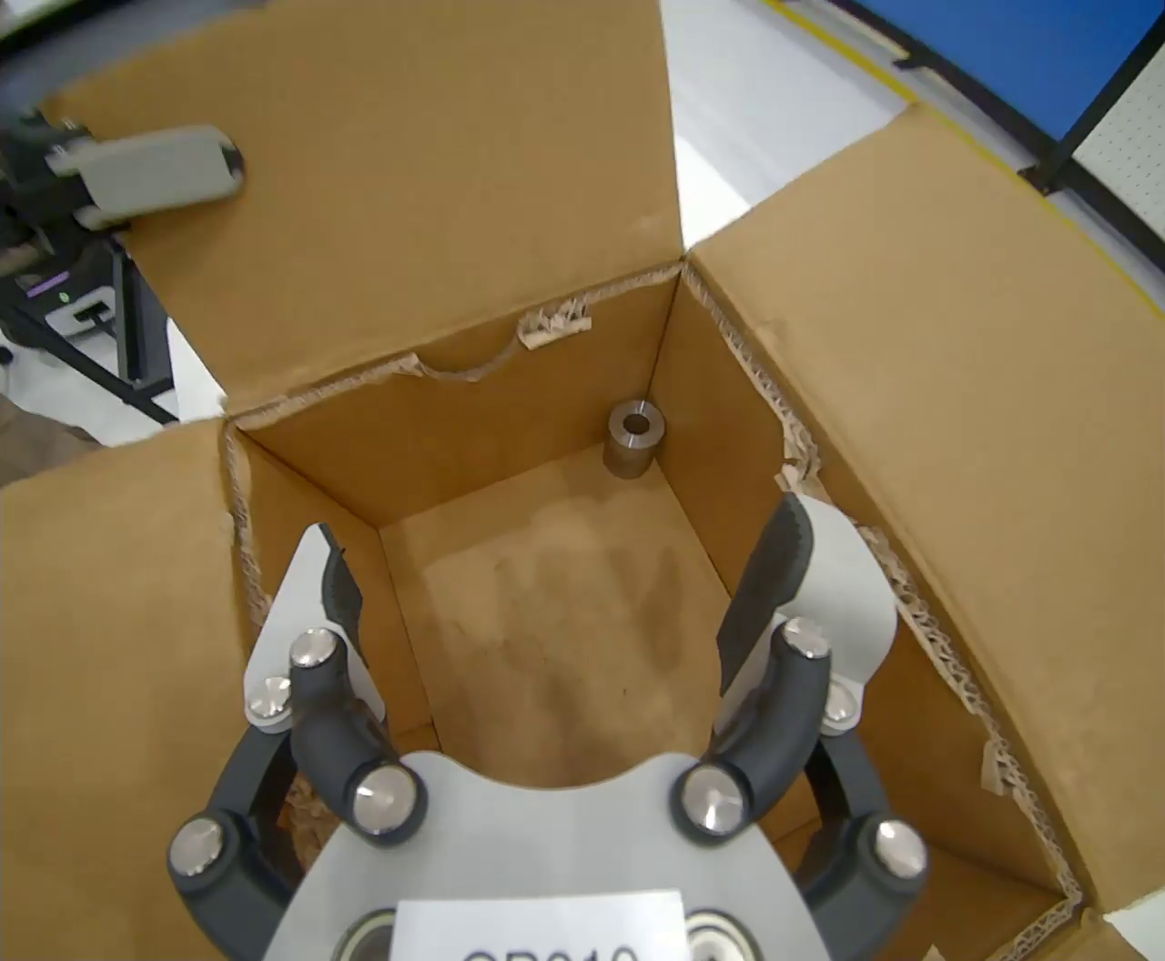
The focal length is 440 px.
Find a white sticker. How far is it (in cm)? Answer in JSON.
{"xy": [641, 925], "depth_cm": 5.1}
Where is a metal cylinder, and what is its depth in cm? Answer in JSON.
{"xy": [637, 421], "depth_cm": 30.9}
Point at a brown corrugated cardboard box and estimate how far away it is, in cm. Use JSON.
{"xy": [904, 341], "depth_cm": 17.7}
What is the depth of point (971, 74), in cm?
142.1
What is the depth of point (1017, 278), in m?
0.167
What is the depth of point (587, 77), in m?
0.159
